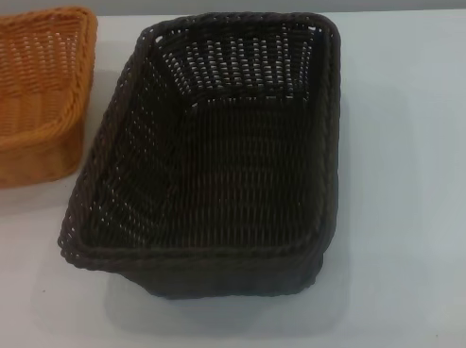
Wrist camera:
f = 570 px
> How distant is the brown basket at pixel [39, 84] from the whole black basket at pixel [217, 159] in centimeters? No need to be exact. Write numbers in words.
twenty-two centimetres
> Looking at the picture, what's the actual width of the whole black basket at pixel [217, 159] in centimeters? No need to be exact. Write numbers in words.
nineteen centimetres
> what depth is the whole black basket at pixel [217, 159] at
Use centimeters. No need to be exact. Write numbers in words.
fifty-five centimetres
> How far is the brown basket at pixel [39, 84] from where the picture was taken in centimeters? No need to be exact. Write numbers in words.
sixty-one centimetres
